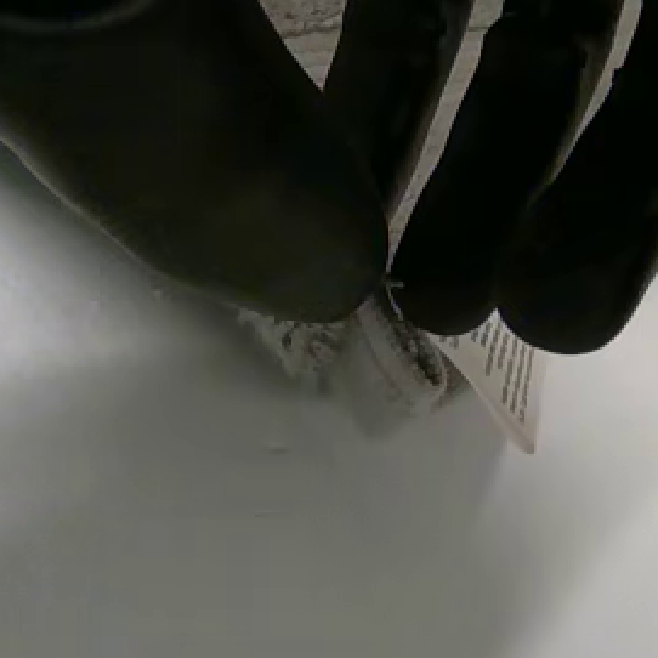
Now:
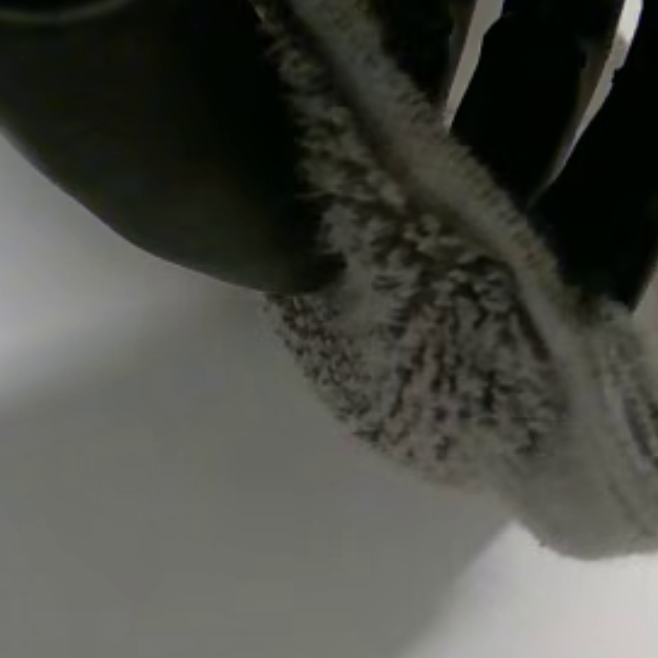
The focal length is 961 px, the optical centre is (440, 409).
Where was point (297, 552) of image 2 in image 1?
[414, 622]
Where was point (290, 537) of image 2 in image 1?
[404, 604]
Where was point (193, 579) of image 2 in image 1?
[291, 653]
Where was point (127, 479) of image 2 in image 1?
[208, 534]
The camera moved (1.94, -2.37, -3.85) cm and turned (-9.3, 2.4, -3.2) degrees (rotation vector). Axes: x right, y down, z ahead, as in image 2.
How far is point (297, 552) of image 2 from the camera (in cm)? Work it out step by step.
Match in image 1: (414, 622)
Lens distortion: small
Corrected for the turn = (414, 622) rotated by (9.3, -2.4, 3.2) degrees = (367, 460)
Shift in y = 460 - 552 = -92 px
Pixels from centre = 460 - 409 = 51 px
Depth = (focal length * move down - pixels from centre * move ahead) / shift = (961 * (-2.37) - 51 * (-3.85)) / (-92) = (-2277.57 - (-196.35)) / (-92) = -2081.22 / (-92) = 22.6 cm
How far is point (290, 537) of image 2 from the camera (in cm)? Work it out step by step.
Match in image 1: (404, 604)
Lens distortion: small
Corrected for the turn = (404, 604) rotated by (9.3, -2.4, 3.2) degrees = (358, 442)
Shift in y = 442 - 537 = -95 px
Pixels from centre = 442 - 409 = 33 px
Depth = (focal length * move down - pixels from centre * move ahead) / shift = (961 * (-2.37) - 33 * (-3.85)) / (-95) = (-2277.57 - (-127.05)) / (-95) = -2150.52 / (-95) = 22.6 cm
